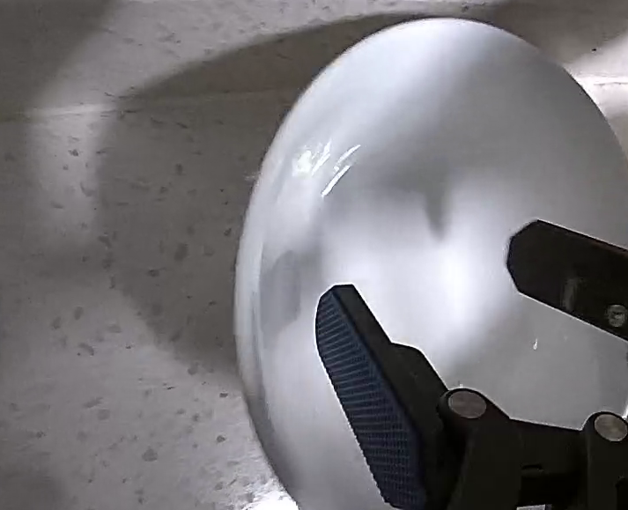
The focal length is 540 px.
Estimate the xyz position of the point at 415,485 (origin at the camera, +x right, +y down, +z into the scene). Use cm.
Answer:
(1.7, 3.5, 7.7)

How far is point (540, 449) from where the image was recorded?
0.082 metres

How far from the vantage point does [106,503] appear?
134 millimetres

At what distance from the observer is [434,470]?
0.077 meters

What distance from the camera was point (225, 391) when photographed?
152 millimetres

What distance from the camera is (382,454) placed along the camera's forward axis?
0.090 m

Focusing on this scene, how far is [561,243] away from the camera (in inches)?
5.32

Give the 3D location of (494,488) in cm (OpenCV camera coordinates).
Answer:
(2.6, 3.2, 6.8)

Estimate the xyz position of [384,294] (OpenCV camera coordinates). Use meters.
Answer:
(0.022, 0.012, 0.168)

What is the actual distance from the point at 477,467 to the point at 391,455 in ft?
0.061

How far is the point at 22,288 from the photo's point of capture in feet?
0.429

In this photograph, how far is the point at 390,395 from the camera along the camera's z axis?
0.292 feet

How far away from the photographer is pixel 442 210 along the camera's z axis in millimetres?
175
